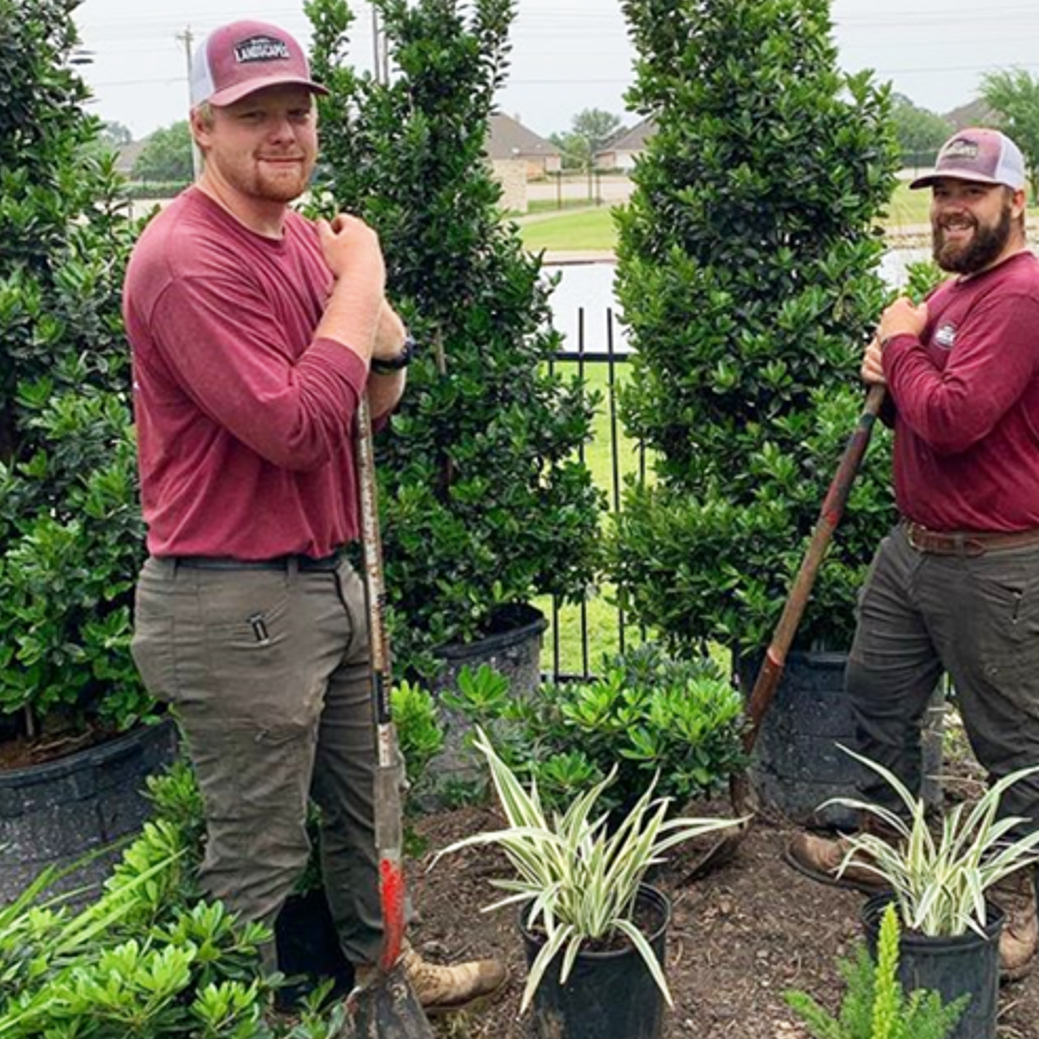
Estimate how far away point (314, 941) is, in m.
3.498
